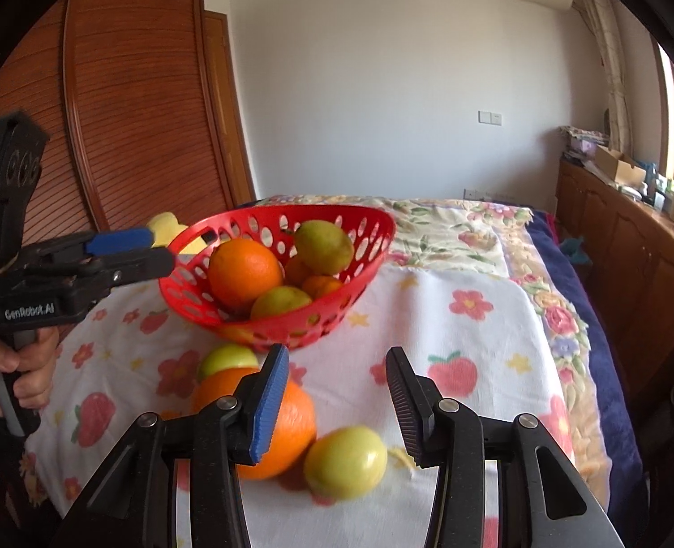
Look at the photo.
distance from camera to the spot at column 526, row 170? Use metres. 1.57
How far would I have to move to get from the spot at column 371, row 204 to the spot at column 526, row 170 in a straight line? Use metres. 1.33
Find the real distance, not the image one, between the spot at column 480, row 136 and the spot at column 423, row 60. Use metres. 0.66
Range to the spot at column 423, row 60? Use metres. 1.39
